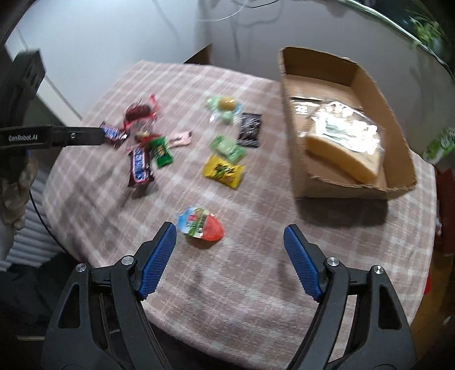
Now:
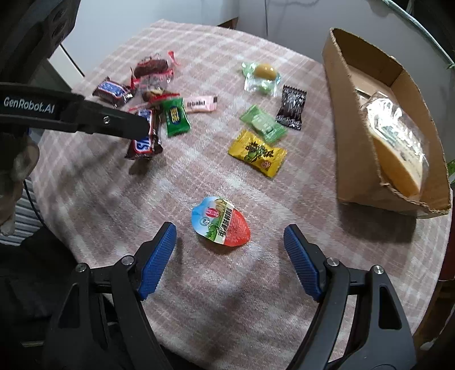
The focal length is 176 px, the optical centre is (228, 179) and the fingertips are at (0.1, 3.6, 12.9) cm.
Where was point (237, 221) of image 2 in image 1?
[212, 222]
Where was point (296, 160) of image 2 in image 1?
[256, 172]
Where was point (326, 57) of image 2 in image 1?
[281, 76]
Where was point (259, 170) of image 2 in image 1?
[226, 184]
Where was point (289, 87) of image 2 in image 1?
[246, 113]
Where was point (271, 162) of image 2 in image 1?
[233, 177]
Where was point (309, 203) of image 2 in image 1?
[269, 204]
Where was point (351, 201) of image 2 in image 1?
[302, 196]
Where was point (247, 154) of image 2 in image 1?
[215, 174]
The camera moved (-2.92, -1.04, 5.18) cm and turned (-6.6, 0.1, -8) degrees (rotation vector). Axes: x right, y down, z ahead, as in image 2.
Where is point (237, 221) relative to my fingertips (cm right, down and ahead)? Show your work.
Match in image 1: (212, 222)
Lens distortion: small
Corrected for the turn = (212, 222) rotated by (6.6, -0.1, 8) degrees = (208, 198)
Shift in x = 208 - 237 = -29 px
Pixels from centre = 208 - 228 = -20 px
Depth = (focal length * move right - pixels from centre * move ahead) / shift = (176 * (-2.92) - (-20) * 5.18) / (-29) = (-513.92 - (-103.6)) / (-29) = -410.32 / (-29) = 14.1 cm
Right of the camera = (x - centre x) * depth / focal length = (237 - 228) * 14.1 / 176 = 0.7 cm
Down from the camera = (y - centre y) * depth / focal length = (221 - 179) * 14.1 / 176 = 3.4 cm
Offset = (right, down, depth) - fingertips = (0.7, 3.4, 14.1) - (0.1, 3.6, 12.9) = (0.6, -0.2, 1.2) cm
If I closed now, would that point be between the fingertips? maybe
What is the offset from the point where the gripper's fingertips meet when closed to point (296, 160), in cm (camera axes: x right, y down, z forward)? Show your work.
Match in image 1: (256, 172)
Lens distortion: too large to triangulate
Depth by eye: about 15.6 cm
Right of the camera: about 6.4 cm
Down from the camera: about -1.8 cm
Offset = (right, down, depth) - fingertips = (6.4, -1.8, 15.6) - (0.1, 3.6, 12.9) = (6.3, -5.4, 2.7) cm
If I closed now, would that point be between the fingertips? no
